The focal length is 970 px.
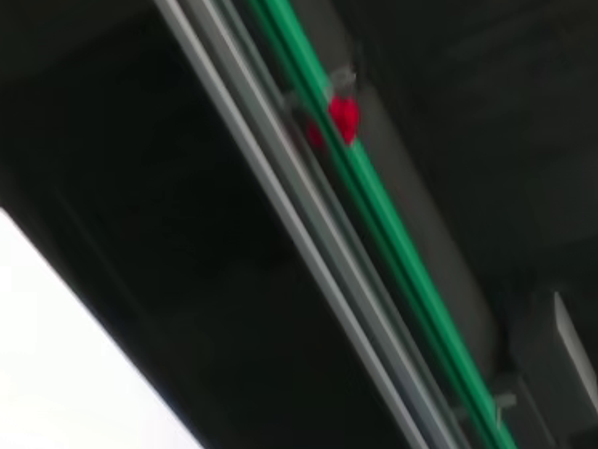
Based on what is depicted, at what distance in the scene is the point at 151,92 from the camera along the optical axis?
302.1 cm

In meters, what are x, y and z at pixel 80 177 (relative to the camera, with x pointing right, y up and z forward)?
(-0.689, 0.148, 3.138)

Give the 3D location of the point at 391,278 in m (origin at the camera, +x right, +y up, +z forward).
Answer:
(0.226, -0.130, 2.356)

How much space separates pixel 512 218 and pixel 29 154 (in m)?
1.513

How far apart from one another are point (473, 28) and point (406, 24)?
0.650 ft

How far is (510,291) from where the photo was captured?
9.752 feet

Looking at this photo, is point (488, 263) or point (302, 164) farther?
point (488, 263)

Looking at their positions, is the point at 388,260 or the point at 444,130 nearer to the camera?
the point at 388,260

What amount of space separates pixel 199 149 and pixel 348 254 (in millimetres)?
913

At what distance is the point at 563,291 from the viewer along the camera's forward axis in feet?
9.971

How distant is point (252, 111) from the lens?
218.0 centimetres

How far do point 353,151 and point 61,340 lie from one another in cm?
140.1

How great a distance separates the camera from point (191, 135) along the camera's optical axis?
3040 millimetres

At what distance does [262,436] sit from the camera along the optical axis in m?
3.391

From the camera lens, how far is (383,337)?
7.791 feet

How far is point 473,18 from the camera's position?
9.340 ft

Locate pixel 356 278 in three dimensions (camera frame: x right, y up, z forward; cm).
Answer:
(13.7, -12.8, 230.9)

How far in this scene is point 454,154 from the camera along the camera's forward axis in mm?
3004

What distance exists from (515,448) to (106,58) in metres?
1.652

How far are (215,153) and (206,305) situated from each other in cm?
52.7

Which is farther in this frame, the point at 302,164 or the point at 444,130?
the point at 444,130
